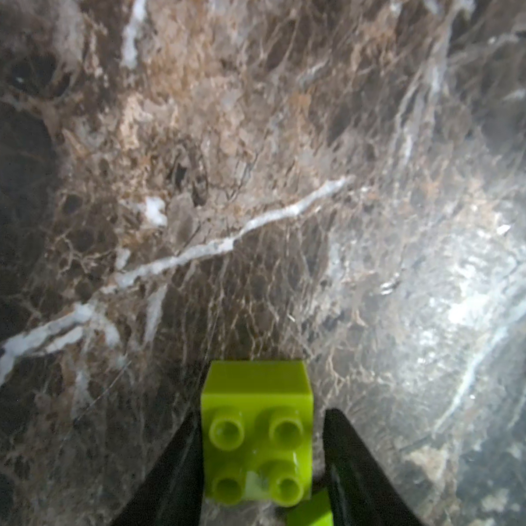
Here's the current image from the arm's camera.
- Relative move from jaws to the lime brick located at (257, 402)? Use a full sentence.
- Relative to the gripper's fingertips, the lime brick located at (257, 402) is positioned 0.1 cm left, 1.9 cm up and 0.8 cm back.
